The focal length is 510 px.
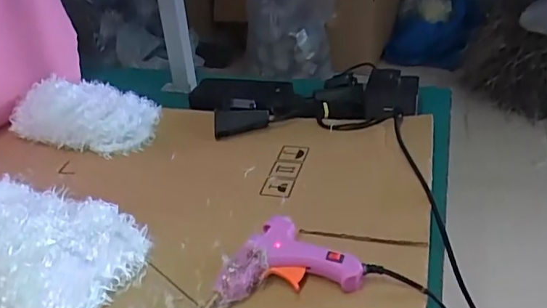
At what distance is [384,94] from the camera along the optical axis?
73.5cm

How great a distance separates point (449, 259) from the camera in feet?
1.73

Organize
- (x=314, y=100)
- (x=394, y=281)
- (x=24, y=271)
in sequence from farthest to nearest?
(x=314, y=100)
(x=394, y=281)
(x=24, y=271)

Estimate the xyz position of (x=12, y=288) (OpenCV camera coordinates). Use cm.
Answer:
(-21.5, 11.0, 41.5)

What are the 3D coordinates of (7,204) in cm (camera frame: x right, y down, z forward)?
(-25.8, 4.9, 48.7)

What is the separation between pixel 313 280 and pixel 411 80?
1.361ft

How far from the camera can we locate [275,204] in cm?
58.6

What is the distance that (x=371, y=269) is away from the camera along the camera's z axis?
466 millimetres

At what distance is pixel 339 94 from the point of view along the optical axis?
0.78m

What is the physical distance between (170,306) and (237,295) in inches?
2.44

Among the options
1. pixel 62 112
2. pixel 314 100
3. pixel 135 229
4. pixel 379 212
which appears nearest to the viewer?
pixel 135 229

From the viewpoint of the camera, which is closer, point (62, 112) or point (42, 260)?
point (42, 260)

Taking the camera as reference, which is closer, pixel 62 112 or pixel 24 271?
pixel 24 271

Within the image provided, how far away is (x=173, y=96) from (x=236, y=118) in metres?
0.23

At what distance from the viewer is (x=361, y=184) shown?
615 millimetres

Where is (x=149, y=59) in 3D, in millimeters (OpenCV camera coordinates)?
(-669, -508, 2721)

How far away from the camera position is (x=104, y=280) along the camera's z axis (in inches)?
18.49

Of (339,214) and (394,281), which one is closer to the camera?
(394,281)

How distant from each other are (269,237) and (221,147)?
23.8cm

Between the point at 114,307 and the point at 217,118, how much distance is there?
31.1 cm

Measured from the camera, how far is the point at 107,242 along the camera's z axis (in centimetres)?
48.3

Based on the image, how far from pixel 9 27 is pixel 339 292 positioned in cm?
57.8

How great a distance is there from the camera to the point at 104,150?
68.6 cm
